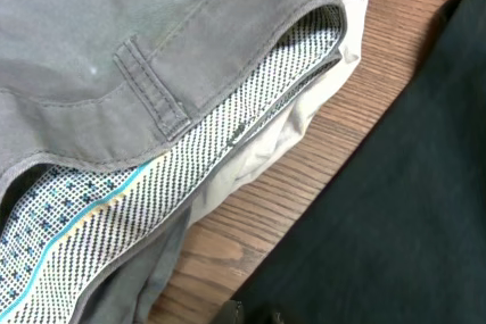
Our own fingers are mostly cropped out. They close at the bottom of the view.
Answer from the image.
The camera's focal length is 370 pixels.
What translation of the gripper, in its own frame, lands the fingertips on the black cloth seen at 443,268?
Right: 0.103 m / down: 0.057 m / forward: 0.094 m.
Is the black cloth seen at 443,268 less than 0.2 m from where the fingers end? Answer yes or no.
Yes.
